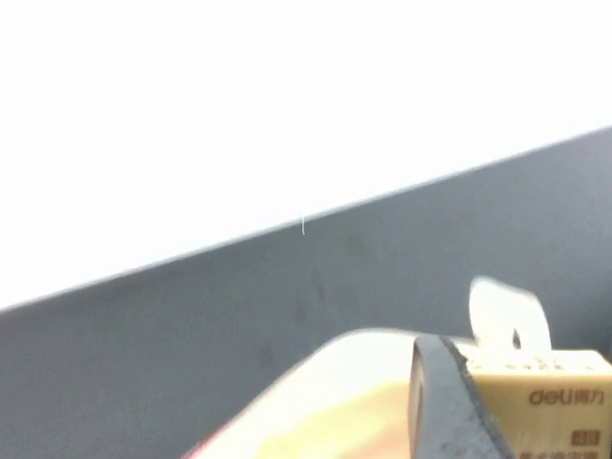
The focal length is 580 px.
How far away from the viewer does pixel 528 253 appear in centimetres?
48.4

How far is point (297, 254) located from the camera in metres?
0.44

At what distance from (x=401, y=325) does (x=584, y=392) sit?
1.044 ft

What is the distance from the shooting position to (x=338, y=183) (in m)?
0.48

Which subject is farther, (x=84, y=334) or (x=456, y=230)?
(x=456, y=230)

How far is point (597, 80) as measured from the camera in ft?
2.17

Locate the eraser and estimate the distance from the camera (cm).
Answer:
(550, 406), 10.1 cm

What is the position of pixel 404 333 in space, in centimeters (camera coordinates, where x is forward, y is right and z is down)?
(41.4, 7.3, 6.9)

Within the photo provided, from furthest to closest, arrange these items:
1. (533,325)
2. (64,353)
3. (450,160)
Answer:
(450,160)
(533,325)
(64,353)

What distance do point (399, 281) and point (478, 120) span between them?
0.22 metres

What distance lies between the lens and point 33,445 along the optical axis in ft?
1.03

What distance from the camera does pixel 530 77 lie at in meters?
0.64

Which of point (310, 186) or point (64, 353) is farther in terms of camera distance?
point (310, 186)

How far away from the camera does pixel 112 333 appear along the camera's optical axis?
365 millimetres

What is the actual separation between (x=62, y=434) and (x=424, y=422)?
0.29m

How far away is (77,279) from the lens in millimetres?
382

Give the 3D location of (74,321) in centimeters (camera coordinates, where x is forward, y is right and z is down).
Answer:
(36.6, -14.3, 5.3)

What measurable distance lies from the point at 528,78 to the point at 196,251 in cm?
43.0
